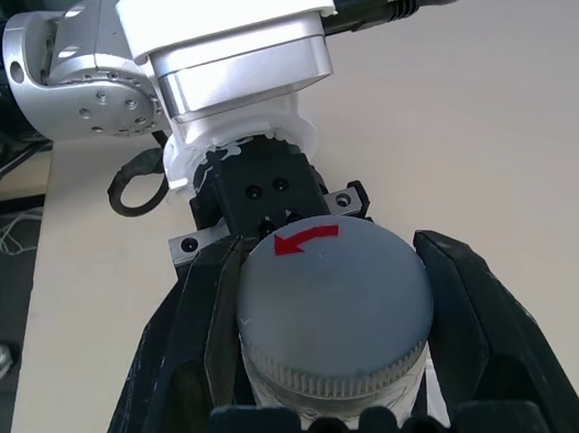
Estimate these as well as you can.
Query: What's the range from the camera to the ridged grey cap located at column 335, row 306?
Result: approximately 0.099 meters
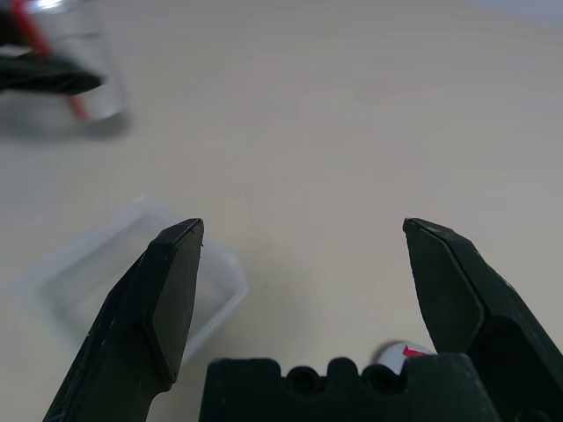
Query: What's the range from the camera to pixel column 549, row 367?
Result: approximately 0.064 meters
